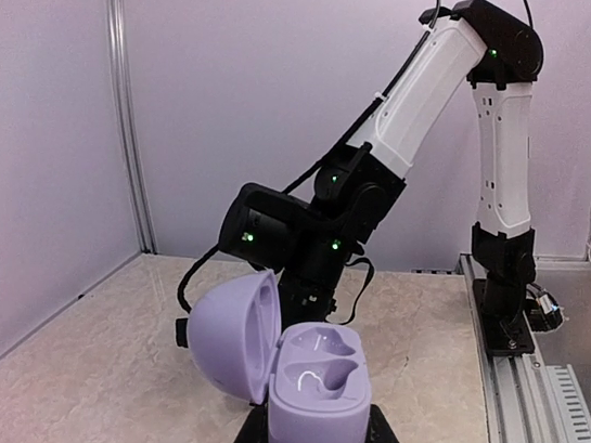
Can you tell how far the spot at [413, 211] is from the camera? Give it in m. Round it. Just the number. 0.72
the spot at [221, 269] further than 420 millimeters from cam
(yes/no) yes
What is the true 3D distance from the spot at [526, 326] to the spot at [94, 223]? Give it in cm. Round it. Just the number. 84
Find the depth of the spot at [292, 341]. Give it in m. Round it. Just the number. 0.09
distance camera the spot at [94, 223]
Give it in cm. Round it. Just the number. 76
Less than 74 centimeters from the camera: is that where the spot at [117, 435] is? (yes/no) yes
